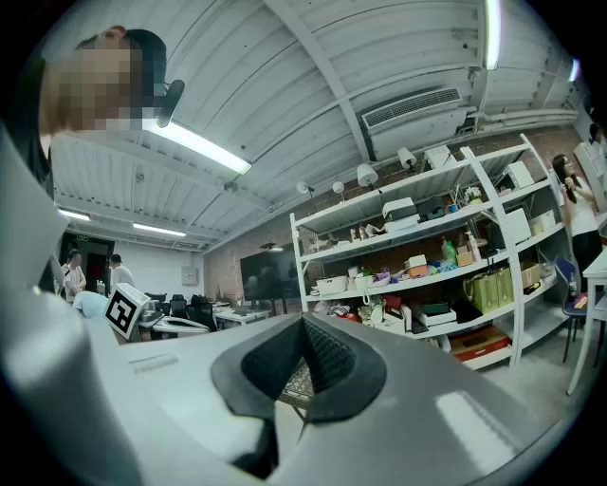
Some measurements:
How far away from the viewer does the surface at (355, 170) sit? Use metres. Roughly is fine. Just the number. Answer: 1.82
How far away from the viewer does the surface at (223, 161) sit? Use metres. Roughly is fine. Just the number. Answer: 1.30
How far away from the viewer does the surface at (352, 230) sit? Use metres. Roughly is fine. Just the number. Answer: 1.57
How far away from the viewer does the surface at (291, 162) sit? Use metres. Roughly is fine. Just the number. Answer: 1.95
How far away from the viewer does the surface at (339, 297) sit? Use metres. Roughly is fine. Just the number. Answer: 1.22
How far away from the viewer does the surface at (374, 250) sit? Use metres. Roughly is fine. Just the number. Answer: 1.62
